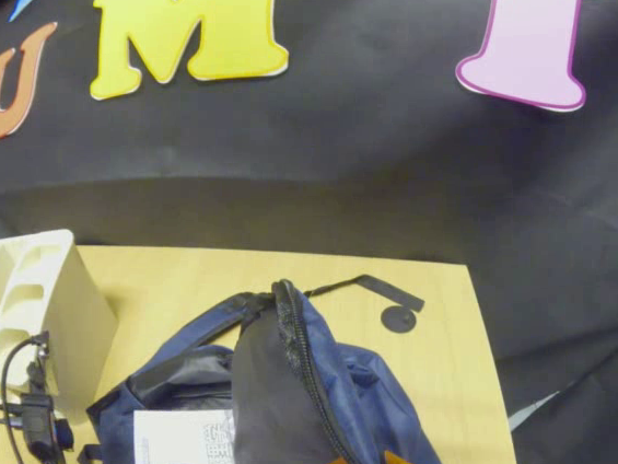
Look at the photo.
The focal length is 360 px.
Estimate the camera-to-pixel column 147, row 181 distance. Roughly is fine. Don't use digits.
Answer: fifty-eight centimetres
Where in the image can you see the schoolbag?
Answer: column 352, row 404
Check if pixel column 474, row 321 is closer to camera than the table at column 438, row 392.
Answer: no
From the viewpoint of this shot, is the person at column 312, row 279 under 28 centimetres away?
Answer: no person in this image
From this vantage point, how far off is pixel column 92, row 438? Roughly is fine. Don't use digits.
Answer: thirty-six centimetres
